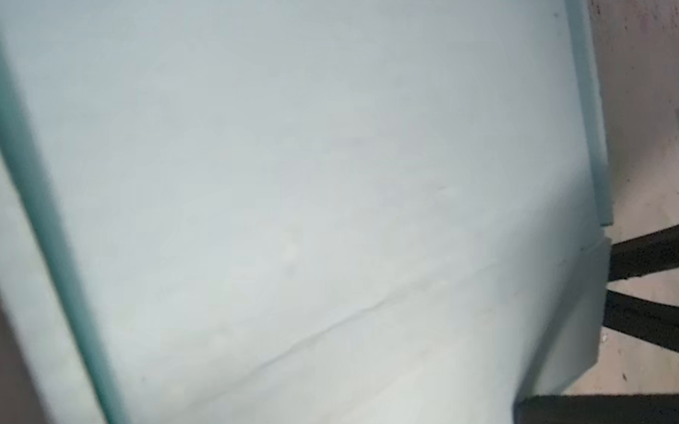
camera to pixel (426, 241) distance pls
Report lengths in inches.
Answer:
4.3 inches
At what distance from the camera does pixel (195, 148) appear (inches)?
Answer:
2.9 inches
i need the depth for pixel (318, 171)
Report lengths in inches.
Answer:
3.6 inches
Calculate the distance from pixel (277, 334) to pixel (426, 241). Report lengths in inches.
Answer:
1.6 inches
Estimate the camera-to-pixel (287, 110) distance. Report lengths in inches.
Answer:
3.5 inches
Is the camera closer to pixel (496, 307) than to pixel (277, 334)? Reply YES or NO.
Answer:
NO
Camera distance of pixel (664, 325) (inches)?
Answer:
6.8 inches
